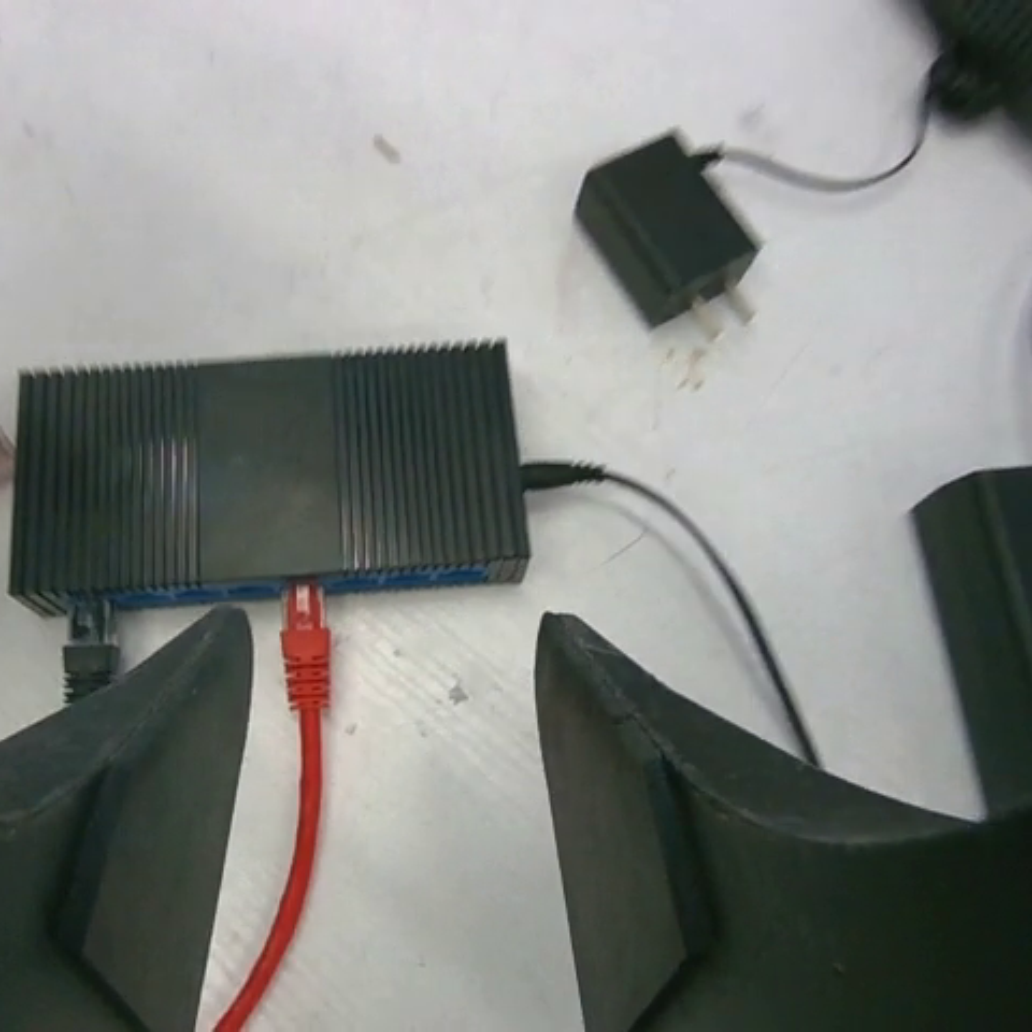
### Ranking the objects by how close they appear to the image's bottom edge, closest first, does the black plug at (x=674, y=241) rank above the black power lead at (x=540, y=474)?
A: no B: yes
A

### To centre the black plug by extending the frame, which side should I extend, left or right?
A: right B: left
A

